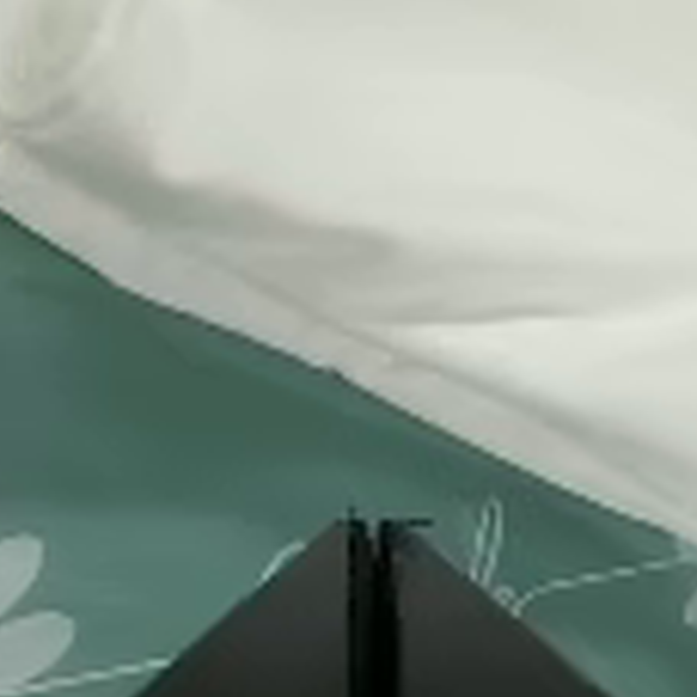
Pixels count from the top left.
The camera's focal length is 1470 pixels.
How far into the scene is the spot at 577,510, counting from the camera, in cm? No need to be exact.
The depth of the spot at 577,510 is 42 centimeters.
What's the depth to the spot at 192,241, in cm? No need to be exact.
The spot at 192,241 is at a depth of 35 centimeters.
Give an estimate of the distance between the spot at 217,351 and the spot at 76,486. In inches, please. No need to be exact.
From the spot at 217,351 to the spot at 76,486 it is 2 inches.
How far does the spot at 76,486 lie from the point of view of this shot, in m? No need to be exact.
In camera coordinates, the spot at 76,486 has a depth of 0.33 meters.
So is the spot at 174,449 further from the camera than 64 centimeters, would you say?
No
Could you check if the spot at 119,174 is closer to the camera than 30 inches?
Yes
